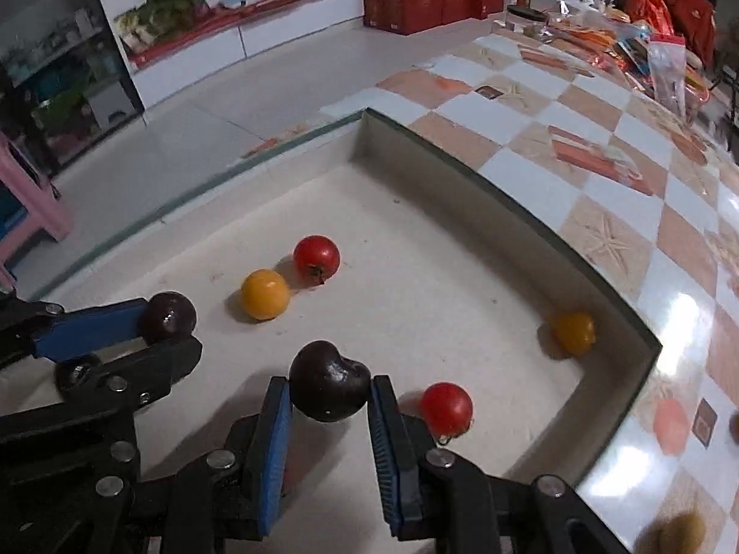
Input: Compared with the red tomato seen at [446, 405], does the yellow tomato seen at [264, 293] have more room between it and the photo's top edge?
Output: no
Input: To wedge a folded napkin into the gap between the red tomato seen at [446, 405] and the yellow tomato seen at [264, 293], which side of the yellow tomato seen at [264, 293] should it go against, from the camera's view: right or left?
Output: right
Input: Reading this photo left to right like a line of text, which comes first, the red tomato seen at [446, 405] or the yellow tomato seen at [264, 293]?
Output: the yellow tomato
